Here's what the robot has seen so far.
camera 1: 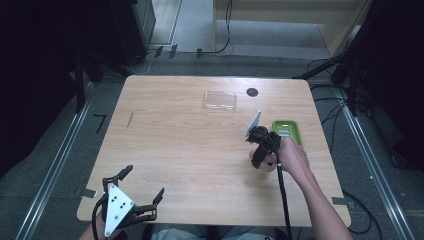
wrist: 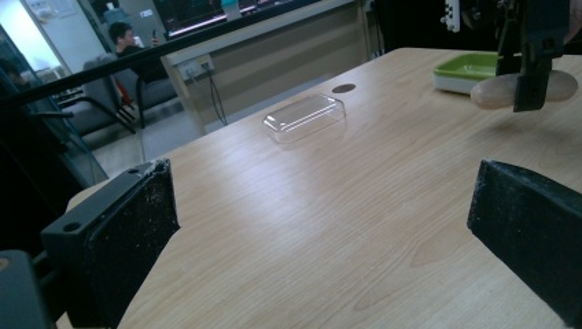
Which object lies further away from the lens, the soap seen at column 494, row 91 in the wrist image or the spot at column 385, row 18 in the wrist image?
the spot at column 385, row 18 in the wrist image
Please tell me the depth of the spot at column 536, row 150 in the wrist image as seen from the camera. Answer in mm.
320 mm
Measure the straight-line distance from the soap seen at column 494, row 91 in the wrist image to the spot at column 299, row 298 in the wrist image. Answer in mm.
294 mm
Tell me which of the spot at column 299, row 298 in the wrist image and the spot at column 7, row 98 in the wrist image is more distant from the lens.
the spot at column 7, row 98 in the wrist image
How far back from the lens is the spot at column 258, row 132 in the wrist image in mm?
563 mm
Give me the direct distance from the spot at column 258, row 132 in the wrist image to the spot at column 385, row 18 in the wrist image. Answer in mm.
1005 mm
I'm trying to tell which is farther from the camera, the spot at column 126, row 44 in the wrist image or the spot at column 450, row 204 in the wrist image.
the spot at column 126, row 44 in the wrist image
